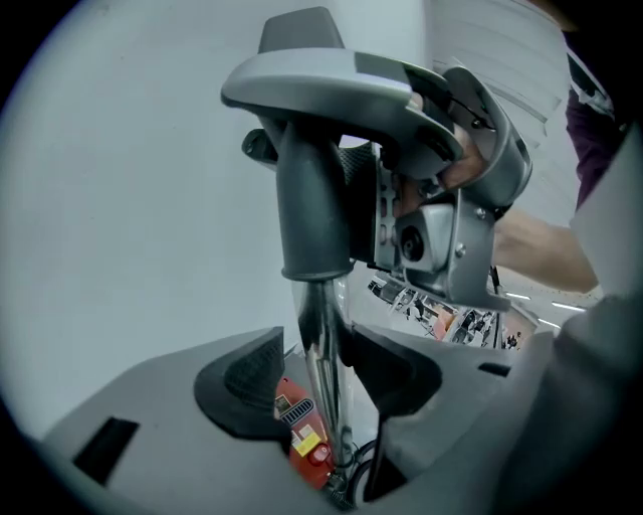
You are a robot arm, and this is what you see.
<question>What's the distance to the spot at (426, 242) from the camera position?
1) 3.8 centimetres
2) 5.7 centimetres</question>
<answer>2</answer>
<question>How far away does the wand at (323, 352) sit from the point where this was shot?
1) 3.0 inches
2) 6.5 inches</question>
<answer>1</answer>
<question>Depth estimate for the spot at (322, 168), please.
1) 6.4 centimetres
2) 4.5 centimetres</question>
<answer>1</answer>
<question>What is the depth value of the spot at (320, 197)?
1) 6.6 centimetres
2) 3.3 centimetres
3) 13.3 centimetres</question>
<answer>1</answer>
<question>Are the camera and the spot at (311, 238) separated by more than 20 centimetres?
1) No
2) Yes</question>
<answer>1</answer>
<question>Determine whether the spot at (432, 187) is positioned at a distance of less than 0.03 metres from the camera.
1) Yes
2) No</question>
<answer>2</answer>
